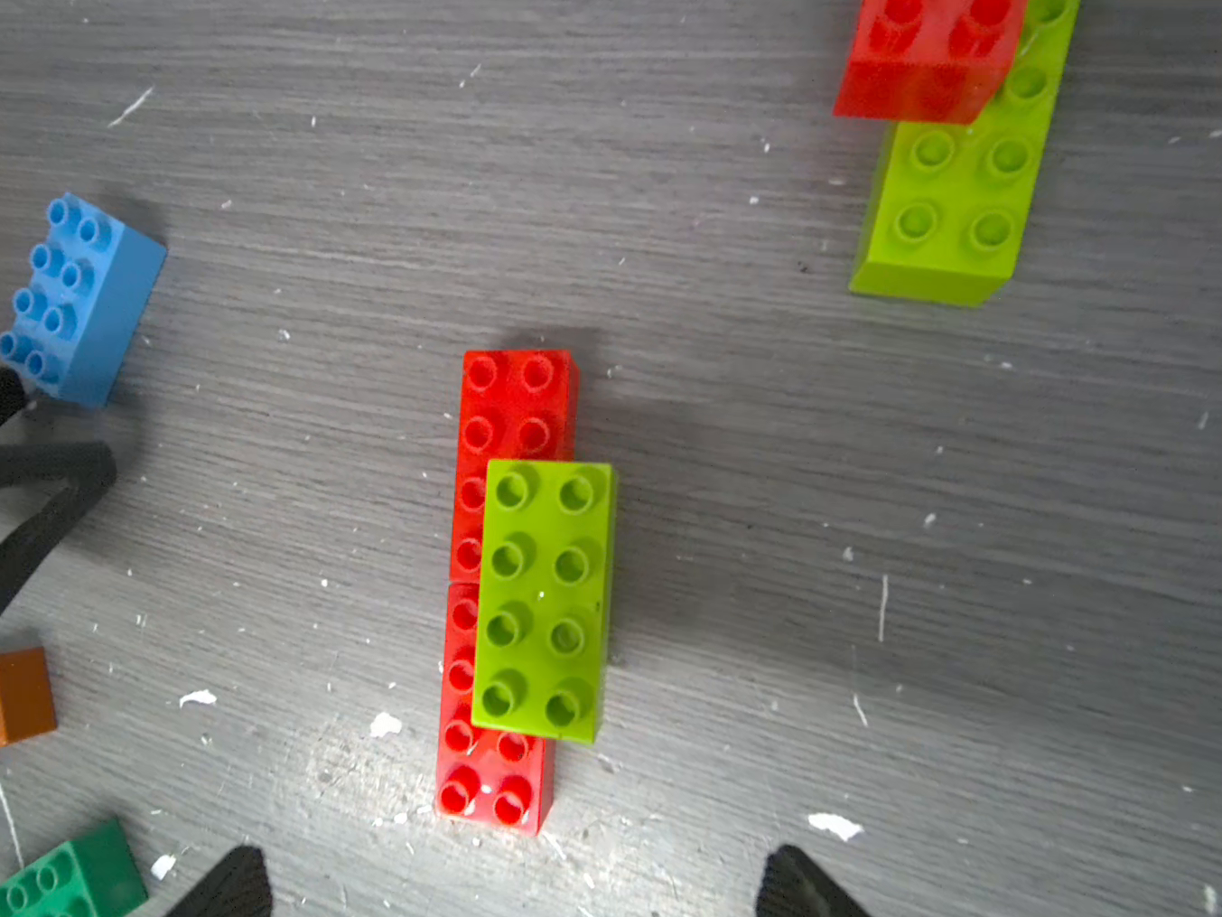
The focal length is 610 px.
Q1. Estimate the lime lego brick at (547, 502)'s real width, not how big it looks in the image. Measure in millimetres.
A1. Around 32 mm.

Q2. how big is the blue brick at (96, 261) lengthwise
Measure in millimetres.
A2. Around 63 mm.

Q3. Please report the distance between the lens and the blue brick at (96, 261). Measure in millimetres.
A3. Around 219 mm.

Q4. Next, the distance between the blue brick at (96, 261) and the lime lego brick at (547, 502). Measure in millimetres.
A4. Around 193 mm.

Q5. what depth is the lime lego brick at (547, 502) at
Measure in millimetres.
A5. Around 151 mm.

